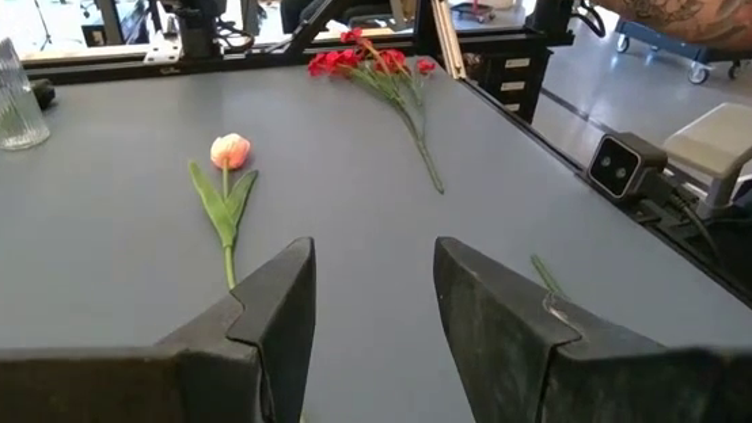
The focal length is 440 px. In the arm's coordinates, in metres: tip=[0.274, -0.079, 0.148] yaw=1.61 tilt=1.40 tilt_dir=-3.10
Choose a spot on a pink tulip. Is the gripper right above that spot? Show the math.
Pink tulip: at (228, 152)
Spot straight below the gripper: below the image
Offset right in the image ≈ -0.112 m
Offset up in the image ≈ 0.298 m
Image right, in the arm's axes = (cos(yaw), sin(yaw)) = (cos(1.61), sin(1.61)) = (-0.039, 0.999)
Image up, in the arm's axes = (-sin(yaw), cos(yaw)) = (-0.999, -0.039)
Move = offset right × image right + offset up × image up = -0.112 × (-0.039, 0.999) + 0.298 × (-0.999, -0.039) = (-0.293, -0.124) m
Target = tip + move = (0.274, -0.079) + (-0.293, -0.124) = (-0.019, -0.203) m
Length of the move = √((-0.293)² + (-0.124)²) = 0.318 m
Lined up (within 0.02 m)? 0.318 ≥ 0.02, so no
